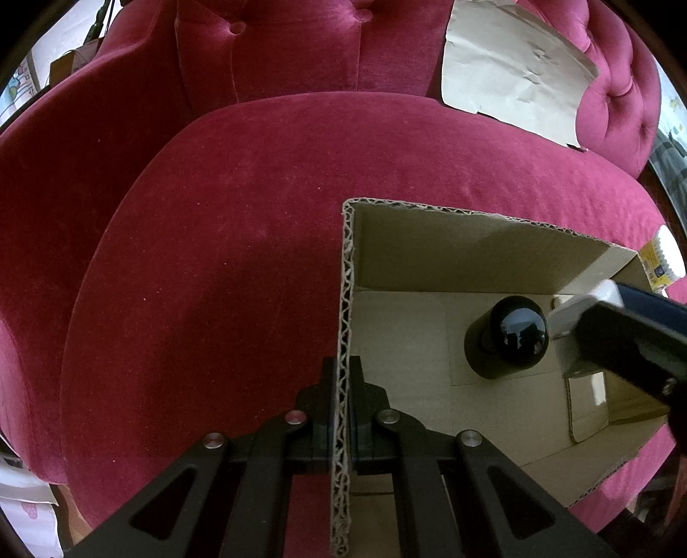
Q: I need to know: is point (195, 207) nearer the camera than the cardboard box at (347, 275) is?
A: no
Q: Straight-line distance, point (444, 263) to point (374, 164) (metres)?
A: 0.132
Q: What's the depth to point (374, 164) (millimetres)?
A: 207
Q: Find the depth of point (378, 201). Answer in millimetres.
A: 93
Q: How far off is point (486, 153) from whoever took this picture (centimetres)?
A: 22.4
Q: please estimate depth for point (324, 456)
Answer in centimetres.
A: 6.2
